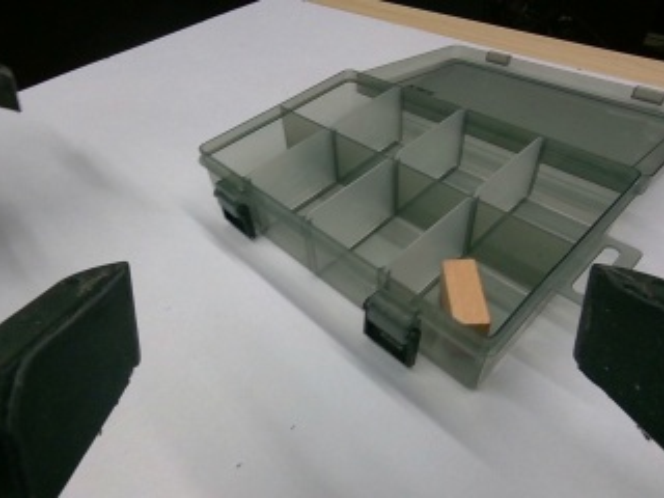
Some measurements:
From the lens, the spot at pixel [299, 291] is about 23 cm away.
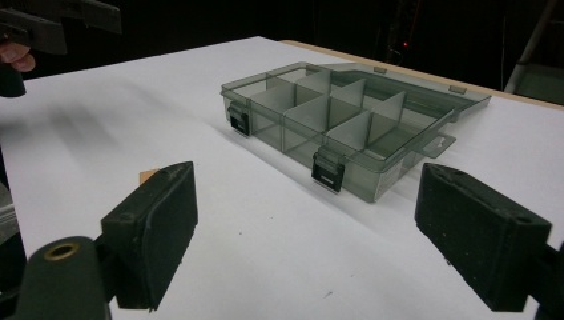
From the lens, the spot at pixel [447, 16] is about 136 cm away.
